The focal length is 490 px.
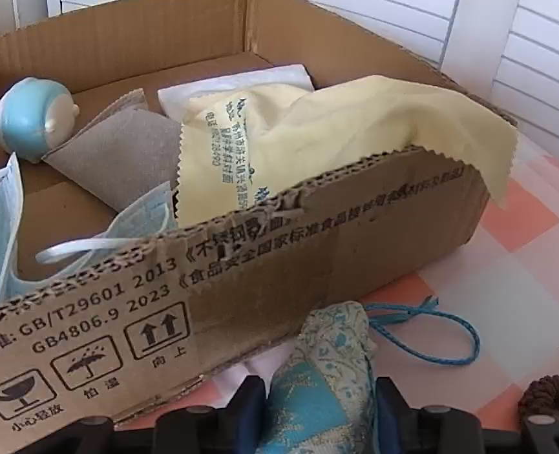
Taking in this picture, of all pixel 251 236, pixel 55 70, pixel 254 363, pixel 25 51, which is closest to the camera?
pixel 251 236

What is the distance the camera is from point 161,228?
0.560ft

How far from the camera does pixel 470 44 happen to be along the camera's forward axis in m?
0.378

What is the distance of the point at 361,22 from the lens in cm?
47.5

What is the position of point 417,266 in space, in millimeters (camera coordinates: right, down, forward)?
(63, 18, 213)

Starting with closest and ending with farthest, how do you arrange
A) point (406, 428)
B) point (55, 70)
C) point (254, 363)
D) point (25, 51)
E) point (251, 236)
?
point (406, 428) < point (251, 236) < point (254, 363) < point (25, 51) < point (55, 70)

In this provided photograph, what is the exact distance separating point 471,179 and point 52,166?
7.97 inches

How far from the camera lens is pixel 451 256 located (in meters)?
0.233

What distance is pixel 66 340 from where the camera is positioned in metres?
0.119

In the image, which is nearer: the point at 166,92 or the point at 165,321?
the point at 165,321

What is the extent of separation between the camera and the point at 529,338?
0.650ft

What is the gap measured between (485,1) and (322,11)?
16.9 cm

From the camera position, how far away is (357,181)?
147 millimetres

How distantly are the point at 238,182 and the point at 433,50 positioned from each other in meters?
0.323

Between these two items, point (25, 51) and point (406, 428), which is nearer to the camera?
point (406, 428)

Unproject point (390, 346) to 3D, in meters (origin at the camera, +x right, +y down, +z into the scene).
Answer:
(0.046, 0.049, 0.193)

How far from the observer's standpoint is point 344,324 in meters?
0.153

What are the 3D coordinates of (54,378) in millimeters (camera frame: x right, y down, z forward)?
(-67, 42, 125)

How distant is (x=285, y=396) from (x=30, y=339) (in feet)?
0.231

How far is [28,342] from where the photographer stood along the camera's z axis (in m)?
0.111

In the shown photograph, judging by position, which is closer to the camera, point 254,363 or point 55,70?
point 254,363

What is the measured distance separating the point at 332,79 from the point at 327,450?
0.238 meters

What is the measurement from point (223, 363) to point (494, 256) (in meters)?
0.151
